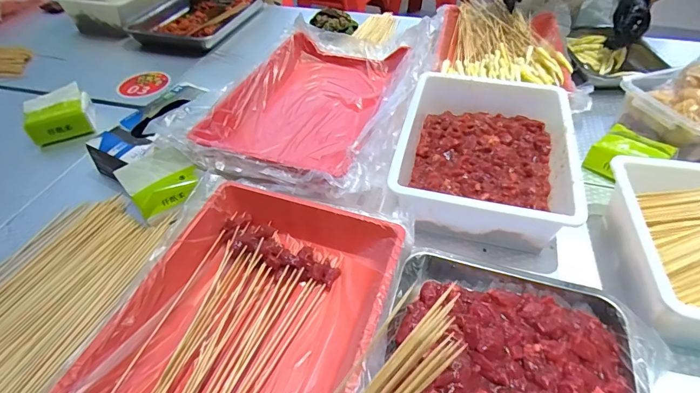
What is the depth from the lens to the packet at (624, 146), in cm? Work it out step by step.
Opposite edges: (582, 166), (677, 148)
Actual size across the view ≈ 15.4 cm
Size in the image = √((677 - 582)² + (166 - 148)²) = 97 px
Focal length ≈ 400 px
Depth = focal length · actual size / size in the image = 400 · 15.4 / 97 = 63.5 cm
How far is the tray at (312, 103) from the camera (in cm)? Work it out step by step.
Opposite edges: (189, 136), (409, 48)
Actual size across the view ≈ 41.9 cm
Size in the image = √((409 - 189)² + (136 - 48)²) = 237 px
Depth = focal length · actual size / size in the image = 400 · 41.9 / 237 = 70.7 cm
